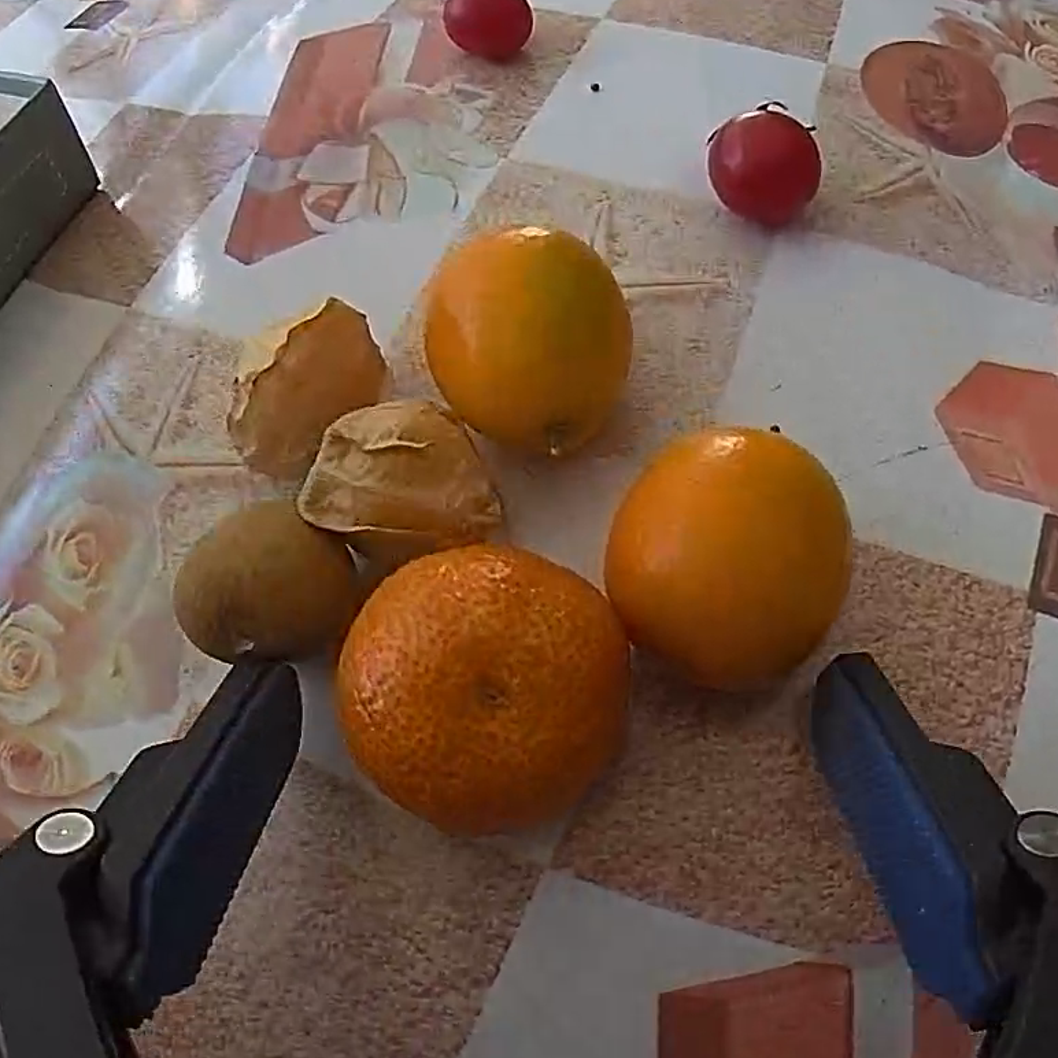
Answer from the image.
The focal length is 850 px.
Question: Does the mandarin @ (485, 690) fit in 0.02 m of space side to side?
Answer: No

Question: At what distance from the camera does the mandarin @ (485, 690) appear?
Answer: About 0.093 m

